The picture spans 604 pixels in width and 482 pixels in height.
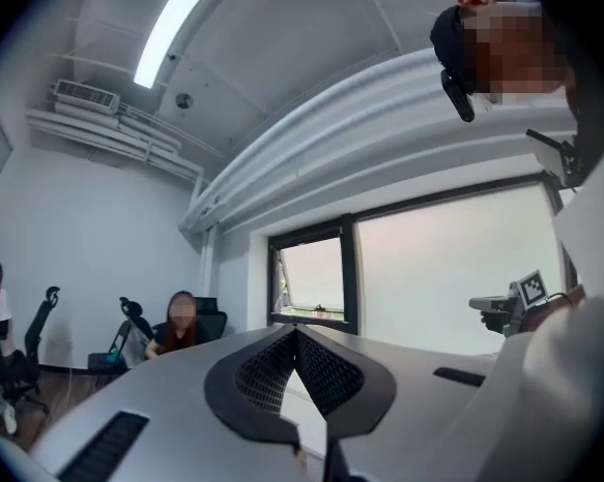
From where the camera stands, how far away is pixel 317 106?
62.0cm

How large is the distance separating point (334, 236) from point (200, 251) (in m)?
1.823

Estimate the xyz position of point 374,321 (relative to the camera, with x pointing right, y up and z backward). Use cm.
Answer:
(54.4, -59.0, -103.1)

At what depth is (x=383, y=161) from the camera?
35.36 inches

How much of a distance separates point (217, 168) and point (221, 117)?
730 mm

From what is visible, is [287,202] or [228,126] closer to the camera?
[287,202]

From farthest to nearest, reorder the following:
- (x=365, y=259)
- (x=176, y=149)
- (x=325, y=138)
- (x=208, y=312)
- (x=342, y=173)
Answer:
1. (x=176, y=149)
2. (x=208, y=312)
3. (x=365, y=259)
4. (x=342, y=173)
5. (x=325, y=138)

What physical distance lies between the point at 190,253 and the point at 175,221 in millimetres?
479

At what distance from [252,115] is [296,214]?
1.472 m

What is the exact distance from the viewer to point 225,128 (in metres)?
1.663

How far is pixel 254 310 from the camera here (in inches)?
55.11

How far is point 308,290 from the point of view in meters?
1.539

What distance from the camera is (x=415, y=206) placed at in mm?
1003

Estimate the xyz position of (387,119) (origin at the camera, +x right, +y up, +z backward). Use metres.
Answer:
(0.463, 0.650, -0.667)

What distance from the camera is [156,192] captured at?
1.544 m

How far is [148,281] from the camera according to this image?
1.334m

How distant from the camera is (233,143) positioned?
1.900 metres

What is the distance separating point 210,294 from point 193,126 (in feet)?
7.087

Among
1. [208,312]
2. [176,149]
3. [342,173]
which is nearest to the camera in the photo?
[342,173]

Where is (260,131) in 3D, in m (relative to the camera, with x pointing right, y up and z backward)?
(-0.484, 1.332, -1.651)

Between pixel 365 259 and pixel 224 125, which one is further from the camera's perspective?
pixel 224 125

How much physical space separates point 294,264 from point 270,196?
742 mm
